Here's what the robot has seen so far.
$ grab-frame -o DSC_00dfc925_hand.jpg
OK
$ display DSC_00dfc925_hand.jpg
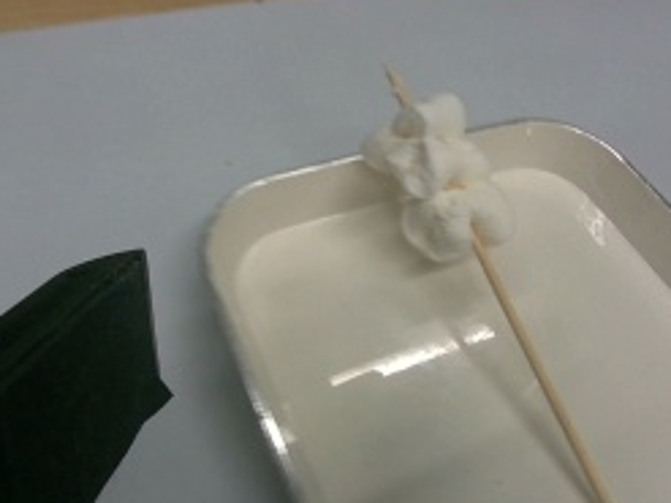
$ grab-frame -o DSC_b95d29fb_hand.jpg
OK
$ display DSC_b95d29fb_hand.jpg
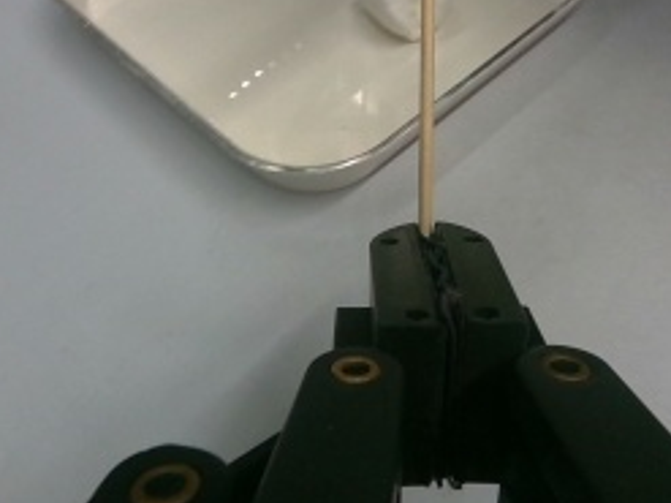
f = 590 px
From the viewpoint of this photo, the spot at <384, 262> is 95 millimeters away.
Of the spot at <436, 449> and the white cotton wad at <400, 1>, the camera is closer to the spot at <436, 449>.
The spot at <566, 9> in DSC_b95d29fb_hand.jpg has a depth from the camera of 184 millimeters.
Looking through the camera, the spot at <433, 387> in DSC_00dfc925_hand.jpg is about 161 millimeters away.
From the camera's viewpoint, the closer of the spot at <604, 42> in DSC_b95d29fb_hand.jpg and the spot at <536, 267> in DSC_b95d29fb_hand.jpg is the spot at <536, 267> in DSC_b95d29fb_hand.jpg.
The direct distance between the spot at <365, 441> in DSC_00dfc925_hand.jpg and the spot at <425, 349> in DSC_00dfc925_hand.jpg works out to 33 millimeters.
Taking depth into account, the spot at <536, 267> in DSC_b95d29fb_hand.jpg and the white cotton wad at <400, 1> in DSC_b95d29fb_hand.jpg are 109 millimeters apart.
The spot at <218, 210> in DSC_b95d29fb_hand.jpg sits 172 millimeters from the camera.
